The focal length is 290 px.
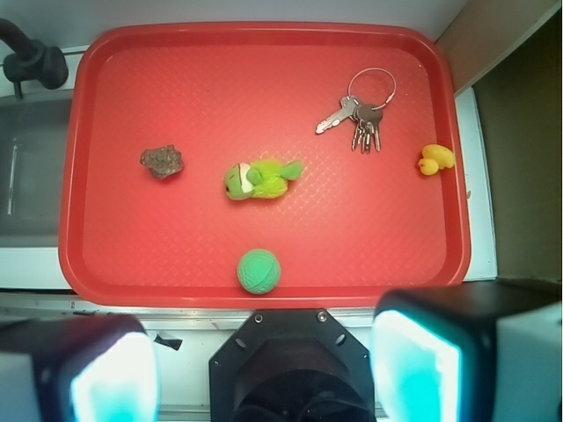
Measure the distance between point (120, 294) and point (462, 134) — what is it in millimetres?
405

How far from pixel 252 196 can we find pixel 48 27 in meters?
0.30

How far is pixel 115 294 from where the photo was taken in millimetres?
266

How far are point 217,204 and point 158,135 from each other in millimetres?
96

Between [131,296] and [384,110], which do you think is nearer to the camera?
[131,296]

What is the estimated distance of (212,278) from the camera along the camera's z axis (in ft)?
0.93

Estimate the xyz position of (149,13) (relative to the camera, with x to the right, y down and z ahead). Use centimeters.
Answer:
(-12.5, -21.4, 29.1)

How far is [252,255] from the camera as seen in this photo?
26.6 centimetres

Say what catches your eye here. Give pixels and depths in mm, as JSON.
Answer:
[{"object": "small yellow duck", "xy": [436, 159], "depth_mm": 296}, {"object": "green plush toy", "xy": [259, 178], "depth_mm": 263}, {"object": "teal-green ball", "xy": [258, 271], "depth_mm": 257}, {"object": "rock", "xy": [161, 161], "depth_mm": 273}, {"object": "red tray", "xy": [98, 264], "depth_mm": 280}]

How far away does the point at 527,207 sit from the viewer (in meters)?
0.27

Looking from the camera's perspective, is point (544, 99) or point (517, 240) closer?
point (544, 99)

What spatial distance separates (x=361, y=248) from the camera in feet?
0.97

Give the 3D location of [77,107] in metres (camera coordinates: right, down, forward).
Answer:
(-0.196, -0.111, 0.287)

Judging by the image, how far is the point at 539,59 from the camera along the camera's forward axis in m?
0.23

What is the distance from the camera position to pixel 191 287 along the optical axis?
280 millimetres

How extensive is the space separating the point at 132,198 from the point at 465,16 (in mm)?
390

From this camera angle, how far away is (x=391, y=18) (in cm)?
30.2
